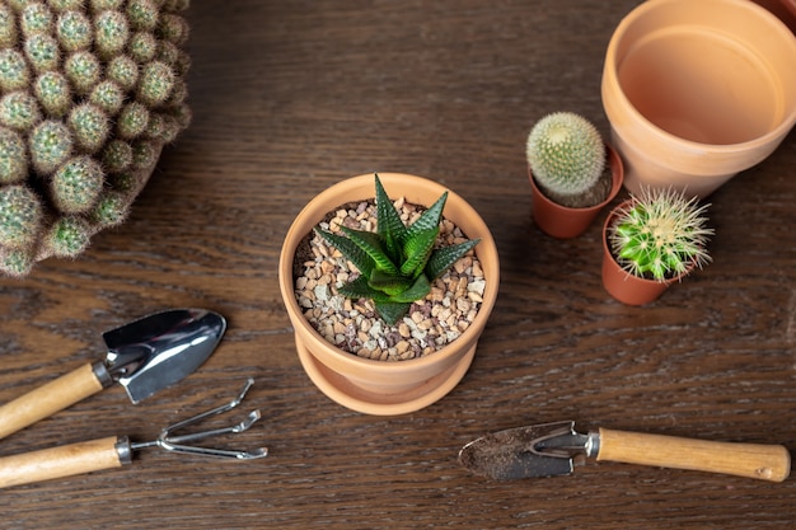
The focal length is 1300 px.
How wide should I open the fingers to get around the terracotta pot at (383, 374)? Measure in meters. Roughly is fine.
0.12

Check whether the width of the pot rim at (360, 195) is under 0.08 metres.
no

Estimate the true distance between the terracotta pot at (383, 374) and the terracotta saucer at (382, 400). Measure in meters. Roughly is fine.
0.07

How long is the garden trowel at (614, 446), measured along its longest visible side? Measure in meters. Roughly is fine.
0.19

